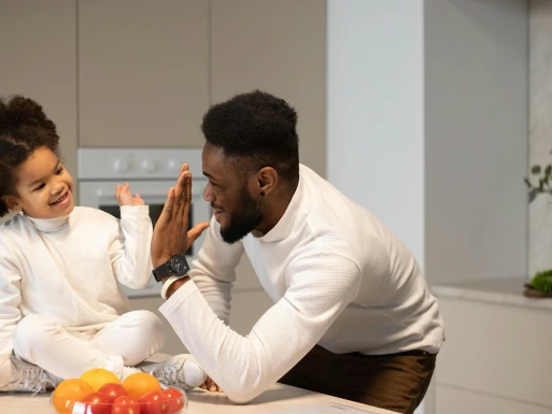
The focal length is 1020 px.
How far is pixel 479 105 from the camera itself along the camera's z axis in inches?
154

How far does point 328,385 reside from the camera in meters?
2.34

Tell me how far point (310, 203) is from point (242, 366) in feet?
1.36

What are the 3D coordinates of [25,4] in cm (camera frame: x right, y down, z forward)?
(-83, -67, 339)

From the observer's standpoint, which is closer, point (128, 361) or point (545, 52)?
point (128, 361)

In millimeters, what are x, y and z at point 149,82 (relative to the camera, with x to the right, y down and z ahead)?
(-454, -446, 3655)

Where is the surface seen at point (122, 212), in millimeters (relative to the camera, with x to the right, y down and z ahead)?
(-313, 11, 2077)

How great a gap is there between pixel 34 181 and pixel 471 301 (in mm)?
2036

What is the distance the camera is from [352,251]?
2014 millimetres

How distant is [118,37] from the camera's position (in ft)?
11.8

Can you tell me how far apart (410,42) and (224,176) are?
6.20 ft

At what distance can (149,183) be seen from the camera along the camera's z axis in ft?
12.0

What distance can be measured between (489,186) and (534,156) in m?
0.26

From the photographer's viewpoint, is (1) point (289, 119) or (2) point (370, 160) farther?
(2) point (370, 160)

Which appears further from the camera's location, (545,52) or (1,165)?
(545,52)

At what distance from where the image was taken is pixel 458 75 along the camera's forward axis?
3.84m

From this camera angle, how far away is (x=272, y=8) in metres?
3.94

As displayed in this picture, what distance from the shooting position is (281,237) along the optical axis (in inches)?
83.6

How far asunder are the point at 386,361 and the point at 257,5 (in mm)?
1966

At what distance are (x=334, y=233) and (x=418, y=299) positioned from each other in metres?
0.39

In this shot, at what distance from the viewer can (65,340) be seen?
1.97 meters
